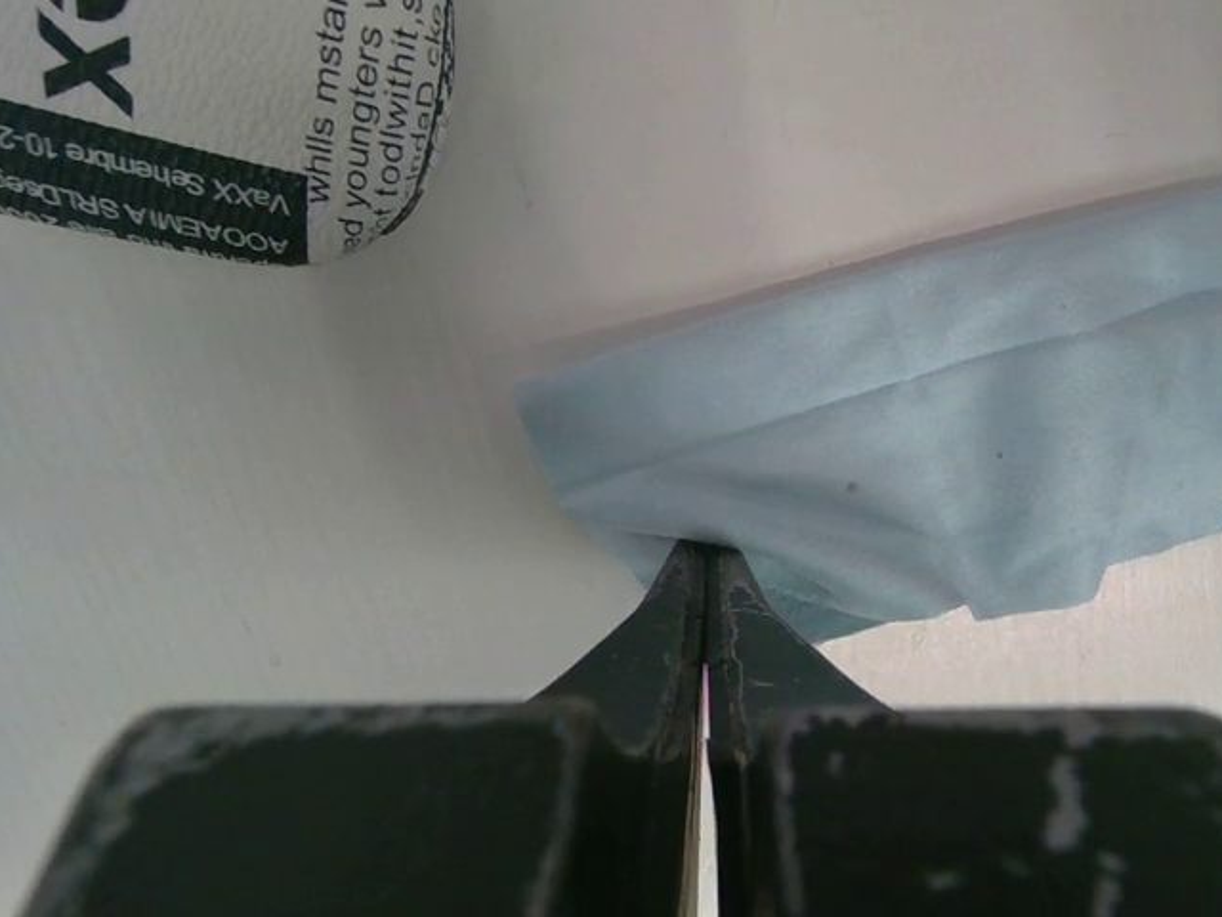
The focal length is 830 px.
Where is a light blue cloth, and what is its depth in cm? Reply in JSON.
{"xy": [951, 430], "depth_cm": 15.3}
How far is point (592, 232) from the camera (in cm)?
14.1
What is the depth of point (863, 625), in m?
0.162
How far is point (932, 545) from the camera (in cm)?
15.8
